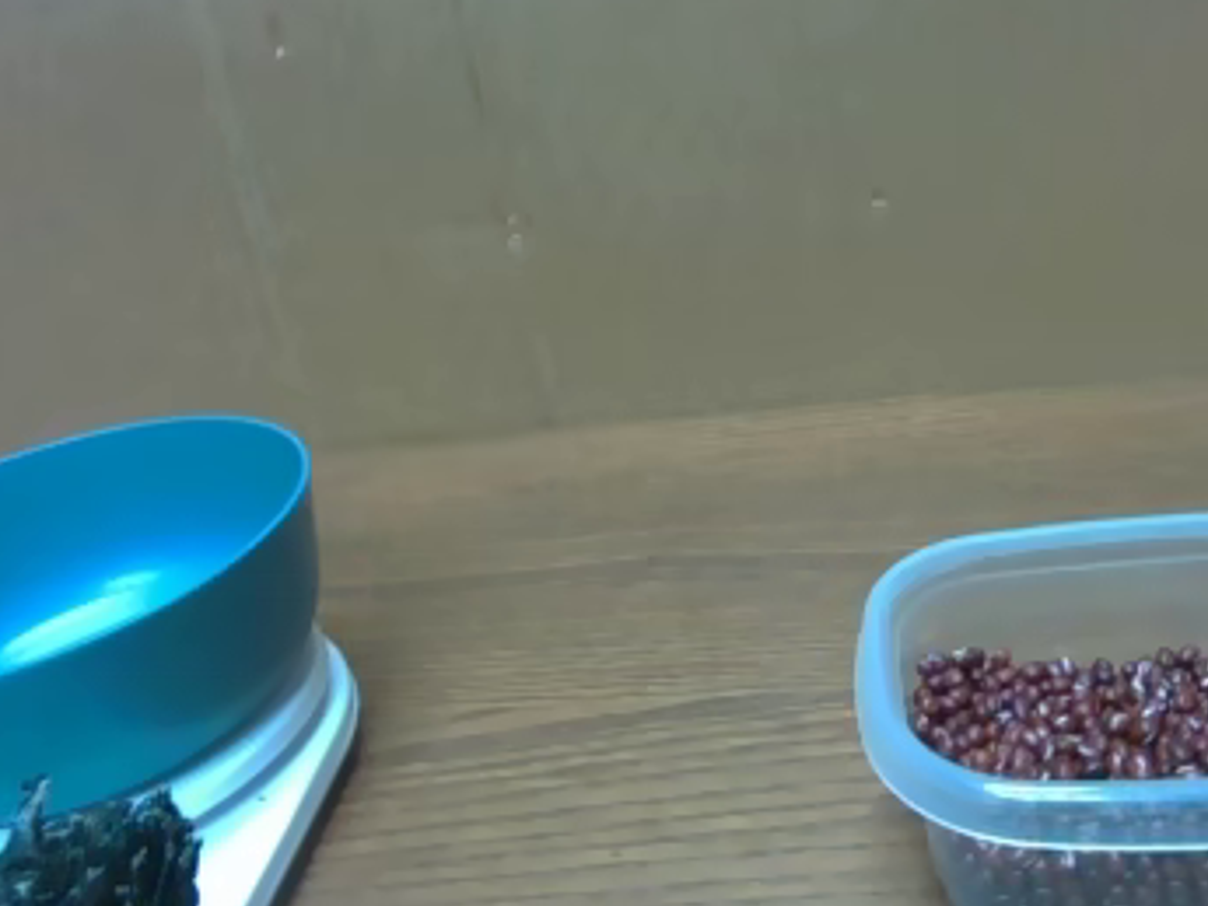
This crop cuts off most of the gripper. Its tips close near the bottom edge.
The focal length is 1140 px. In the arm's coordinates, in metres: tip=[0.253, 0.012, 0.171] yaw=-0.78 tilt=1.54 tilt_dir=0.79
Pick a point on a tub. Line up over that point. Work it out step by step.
Tub: pixel (1041, 876)
Going straight down, the gripper lands: below the image
Offset right in the image ≈ 0.052 m
Offset up in the image ≈ 0.126 m
Image right, in the arm's axes = (cos(yaw), sin(yaw)) = (cos(-0.78), sin(-0.78)) = (0.711, -0.703)
Image up, in the arm's axes = (-sin(yaw), cos(yaw)) = (0.703, 0.711)
Move = offset right · image right + offset up · image up = 0.052 · (0.711, -0.703) + 0.126 · (0.703, 0.711) = (0.126, 0.053) m
Goal = tip + move = (0.253, 0.012) + (0.126, 0.053) = (0.379, 0.065) m
Distance to move = √(0.126² + 0.053²) = 0.137 m
Lined up already (within 0.02 m)? 0.137 ≥ 0.02, so no
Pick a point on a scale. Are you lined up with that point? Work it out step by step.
Scale: pixel (309, 739)
Going straight down, the gripper lands: below the image
Offset right in the image ≈ -0.166 m
Offset up in the image ≈ 0.224 m
Image right, in the arm's axes = (cos(yaw), sin(yaw)) = (cos(-0.78), sin(-0.78)) = (0.711, -0.703)
Image up, in the arm's axes = (-sin(yaw), cos(yaw)) = (0.703, 0.711)
Move = offset right · image right + offset up · image up = -0.166 · (0.711, -0.703) + 0.224 · (0.703, 0.711) = (0.039, 0.276) m
Goal = tip + move = (0.253, 0.012) + (0.039, 0.276) = (0.292, 0.288) m
Distance to move = √(0.039² + 0.276²) = 0.279 m
Lined up (within 0.02 m)? 0.279 ≥ 0.02, so no
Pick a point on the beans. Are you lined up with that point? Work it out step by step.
Beans: pixel (1181, 708)
Going straight down, the gripper lands: below the image
Offset right in the image ≈ 0.103 m
Offset up in the image ≈ 0.180 m
Image right, in the arm's axes = (cos(yaw), sin(yaw)) = (cos(-0.78), sin(-0.78)) = (0.711, -0.703)
Image up, in the arm's axes = (-sin(yaw), cos(yaw)) = (0.703, 0.711)
Move = offset right · image right + offset up · image up = 0.103 · (0.711, -0.703) + 0.180 · (0.703, 0.711) = (0.200, 0.056) m
Goal = tip + move = (0.253, 0.012) + (0.200, 0.056) = (0.453, 0.068) m
Distance to move = √(0.200² + 0.056²) = 0.208 m
Lined up (within 0.02 m)? 0.208 ≥ 0.02, so no
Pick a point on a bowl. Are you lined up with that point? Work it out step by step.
Bowl: pixel (29, 610)
Going straight down, the gripper lands: below the image
Offset right in the image ≈ -0.283 m
Offset up in the image ≈ 0.274 m
Image right, in the arm's axes = (cos(yaw), sin(yaw)) = (cos(-0.78), sin(-0.78)) = (0.711, -0.703)
Image up, in the arm's axes = (-sin(yaw), cos(yaw)) = (0.703, 0.711)
Move = offset right · image right + offset up · image up = -0.283 · (0.711, -0.703) + 0.274 · (0.703, 0.711) = (-0.009, 0.394) m
Goal = tip + move = (0.253, 0.012) + (-0.009, 0.394) = (0.244, 0.406) m
Distance to move = √((-0.009)² + 0.394²) = 0.394 m
Lined up (within 0.02 m)? 0.394 ≥ 0.02, so no
